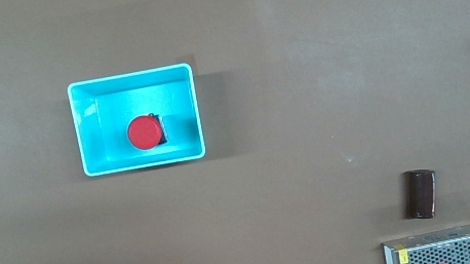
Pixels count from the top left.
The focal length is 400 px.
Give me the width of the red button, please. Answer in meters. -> 0.040m
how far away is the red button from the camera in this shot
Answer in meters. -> 0.450m
